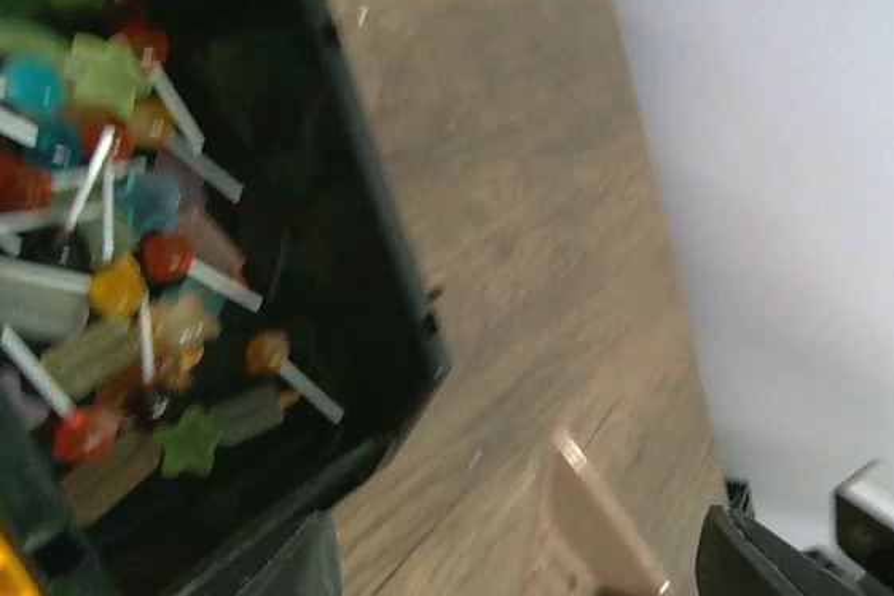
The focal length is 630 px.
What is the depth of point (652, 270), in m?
0.54
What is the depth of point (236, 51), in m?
0.20
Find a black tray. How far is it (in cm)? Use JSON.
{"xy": [375, 274], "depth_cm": 19.9}
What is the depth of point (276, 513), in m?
0.19
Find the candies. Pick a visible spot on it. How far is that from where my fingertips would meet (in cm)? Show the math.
Where the fingertips would meet: at (520, 548), depth ≈ 9.5 cm
Candies: at (120, 274), depth ≈ 18.4 cm
Ahead = object depth - fingertip depth = 18.4 - 9.5 = 8.9 cm
Right of the fingertips ≈ -11.9 cm
Down from the fingertips ≈ -4.8 cm
Distance = sqrt(ahead^2 + right^2 + down^2) = sqrt(8.9^2 + (-11.9)^2 + (-4.8)^2) = 15.6 cm
